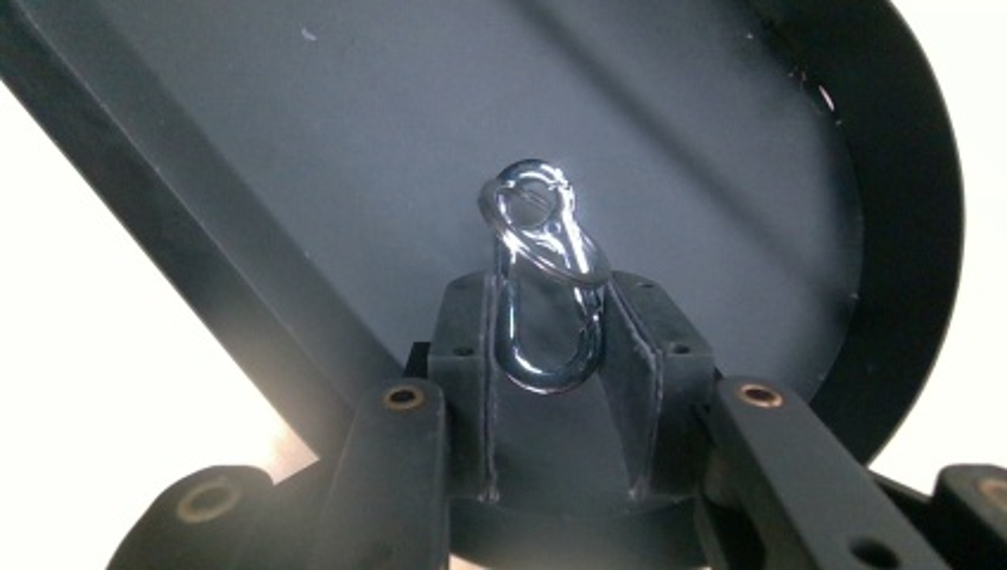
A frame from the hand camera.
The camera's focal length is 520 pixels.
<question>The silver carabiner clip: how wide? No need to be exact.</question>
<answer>About 1 inch</answer>
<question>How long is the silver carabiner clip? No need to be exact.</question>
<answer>About 2 inches</answer>
